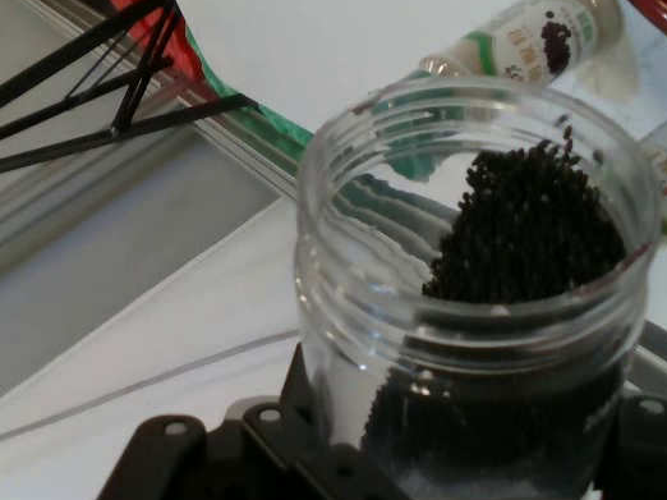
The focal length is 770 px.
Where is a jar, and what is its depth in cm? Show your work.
Pixel: (569, 21)
Endpoints: (503, 11), (548, 81)
Span in the image = sqrt((548 - 503)**2 + (81 - 11)**2) = 83 px
Physical span ~ 3.3 cm
Depth = focal length * physical span / span in the image = 770 * 3.3 / 83 = 30.6 cm
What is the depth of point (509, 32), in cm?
30.3
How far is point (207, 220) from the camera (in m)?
1.029
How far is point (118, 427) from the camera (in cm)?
82.2
